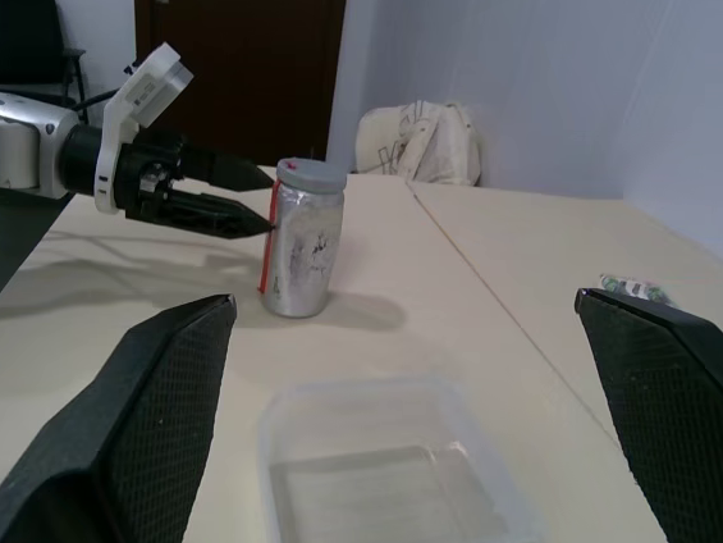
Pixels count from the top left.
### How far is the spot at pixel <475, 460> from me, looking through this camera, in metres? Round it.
0.29 metres.

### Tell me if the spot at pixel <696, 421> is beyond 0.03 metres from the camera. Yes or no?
Yes.

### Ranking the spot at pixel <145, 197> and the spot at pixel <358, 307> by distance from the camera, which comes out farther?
The spot at pixel <358, 307>.

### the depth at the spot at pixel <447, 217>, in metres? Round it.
0.64 metres.

